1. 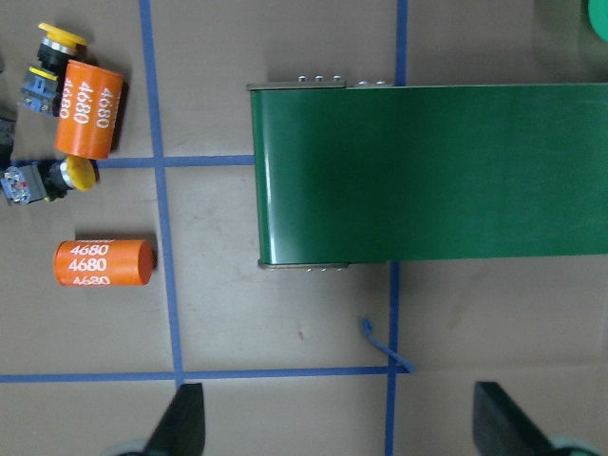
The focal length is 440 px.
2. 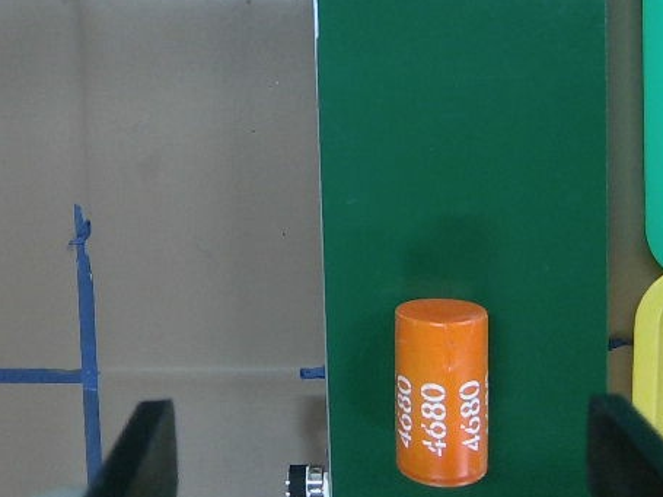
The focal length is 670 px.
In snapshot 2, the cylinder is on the right.
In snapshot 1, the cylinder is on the left.
